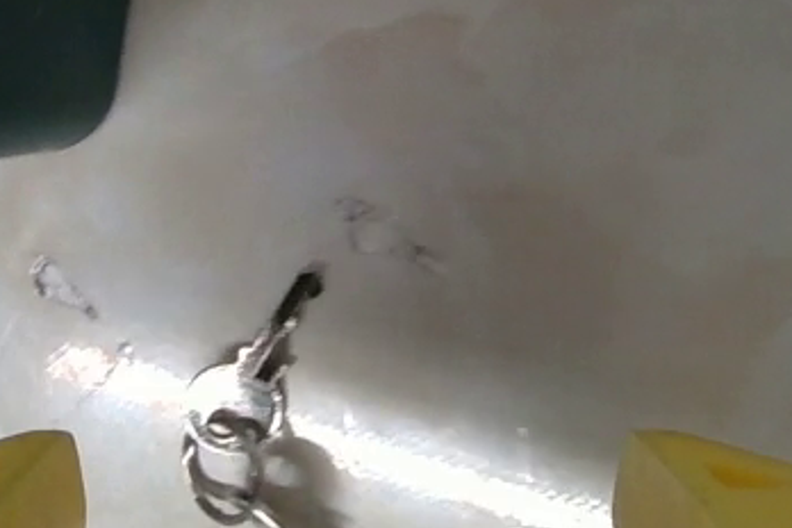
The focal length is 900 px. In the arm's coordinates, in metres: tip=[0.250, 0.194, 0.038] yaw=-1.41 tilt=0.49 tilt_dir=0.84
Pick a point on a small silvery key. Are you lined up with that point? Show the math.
Small silvery key: pixel (281, 326)
Where the gripper would land: (418, 379)
Gap right in the image ~ -0.020 m
Gap up in the image ~ 0.006 m
Image right, in the arm's axes = (cos(yaw), sin(yaw)) = (cos(-1.41), sin(-1.41)) = (0.160, -0.987)
Image up, in the arm's axes = (-sin(yaw), cos(yaw)) = (0.987, 0.160)
Move = gap right * image right + gap up * image up = -0.020 * (0.160, -0.987) + 0.006 * (0.987, 0.160) = (0.003, 0.021) m
New position = tip + move = (0.250, 0.194) + (0.003, 0.021) = (0.253, 0.215) m
Distance to move = sqrt(0.003**2 + 0.021**2) = 0.021 m
Lined up (within 0.02 m)? 0.021 >= 0.02, so no
